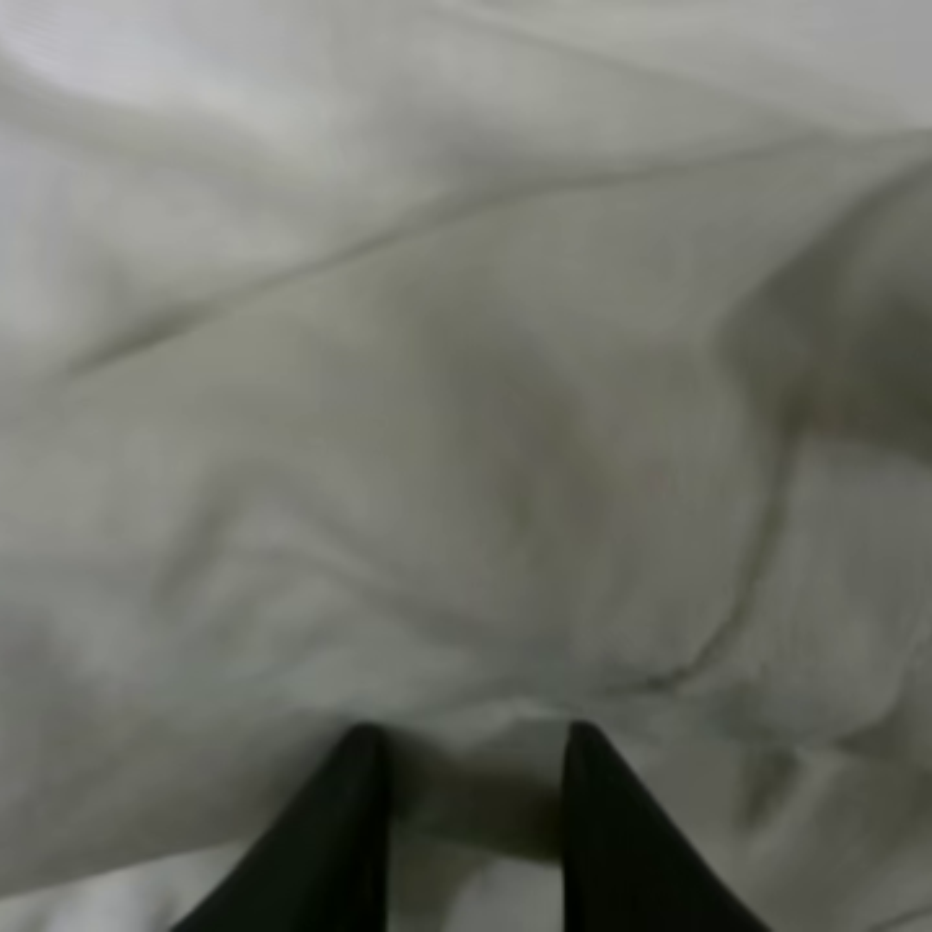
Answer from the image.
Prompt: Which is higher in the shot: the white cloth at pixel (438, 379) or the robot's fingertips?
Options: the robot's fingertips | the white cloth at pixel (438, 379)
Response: the white cloth at pixel (438, 379)

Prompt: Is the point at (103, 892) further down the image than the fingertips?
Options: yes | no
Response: yes

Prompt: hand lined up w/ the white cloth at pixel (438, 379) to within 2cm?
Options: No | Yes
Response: No

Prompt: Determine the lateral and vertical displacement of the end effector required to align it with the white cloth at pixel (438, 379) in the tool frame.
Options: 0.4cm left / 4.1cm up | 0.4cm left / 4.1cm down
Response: 0.4cm left / 4.1cm up

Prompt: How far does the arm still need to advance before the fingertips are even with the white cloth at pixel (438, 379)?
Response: 1.6cm.

